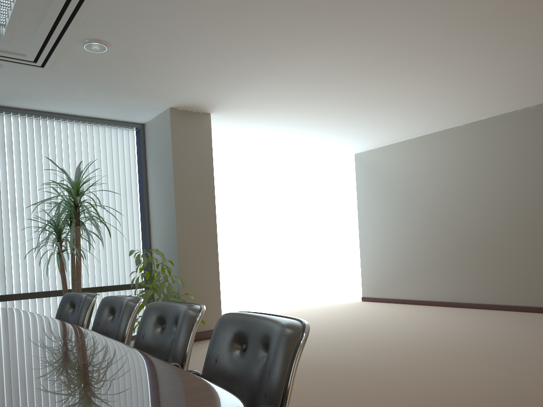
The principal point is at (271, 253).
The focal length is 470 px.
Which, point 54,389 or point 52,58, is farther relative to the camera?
point 52,58

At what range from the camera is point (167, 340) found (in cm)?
253

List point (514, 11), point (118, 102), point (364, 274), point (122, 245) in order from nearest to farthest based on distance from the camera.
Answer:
point (514, 11)
point (118, 102)
point (122, 245)
point (364, 274)

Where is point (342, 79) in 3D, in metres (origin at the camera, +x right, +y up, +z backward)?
(0.81, 1.99, -5.34)

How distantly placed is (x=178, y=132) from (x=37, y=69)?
1.87 m

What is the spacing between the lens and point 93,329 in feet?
11.1

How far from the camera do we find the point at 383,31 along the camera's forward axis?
13.8ft

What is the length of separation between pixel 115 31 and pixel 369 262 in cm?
674

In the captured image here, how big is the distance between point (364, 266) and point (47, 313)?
5992 millimetres

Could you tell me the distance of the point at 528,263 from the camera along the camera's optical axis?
22.9 ft

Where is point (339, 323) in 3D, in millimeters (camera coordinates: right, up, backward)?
(1019, -1044, -6994)

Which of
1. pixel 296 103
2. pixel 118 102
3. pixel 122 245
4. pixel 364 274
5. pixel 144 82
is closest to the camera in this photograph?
pixel 144 82

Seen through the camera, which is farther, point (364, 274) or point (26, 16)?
point (364, 274)

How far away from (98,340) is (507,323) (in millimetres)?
5682

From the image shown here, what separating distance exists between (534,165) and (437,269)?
2289mm

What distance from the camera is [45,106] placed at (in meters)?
5.69

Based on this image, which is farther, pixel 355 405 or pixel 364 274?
pixel 364 274

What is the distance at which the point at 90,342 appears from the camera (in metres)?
2.11

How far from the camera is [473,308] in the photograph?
7.69 m

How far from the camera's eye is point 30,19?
3675 mm

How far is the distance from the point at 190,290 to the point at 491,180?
4983 millimetres

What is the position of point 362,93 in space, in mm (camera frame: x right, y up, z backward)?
(1138, 2006, -5851)

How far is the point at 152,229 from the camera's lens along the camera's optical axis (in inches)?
260
